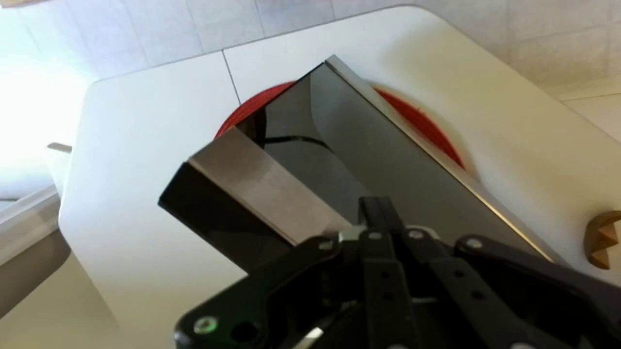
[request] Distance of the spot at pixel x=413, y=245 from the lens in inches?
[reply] 4.8 inches
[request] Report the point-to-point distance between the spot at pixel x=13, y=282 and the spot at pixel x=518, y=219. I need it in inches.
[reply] 50.9 inches
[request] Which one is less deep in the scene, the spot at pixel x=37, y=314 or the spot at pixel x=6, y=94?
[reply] the spot at pixel x=37, y=314
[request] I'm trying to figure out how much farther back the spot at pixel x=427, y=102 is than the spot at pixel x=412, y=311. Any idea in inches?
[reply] 12.5 inches
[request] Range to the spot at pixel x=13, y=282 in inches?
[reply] 40.6 inches
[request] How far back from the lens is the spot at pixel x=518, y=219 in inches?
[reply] 16.0 inches
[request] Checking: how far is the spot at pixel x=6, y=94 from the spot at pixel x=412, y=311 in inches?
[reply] 79.2 inches
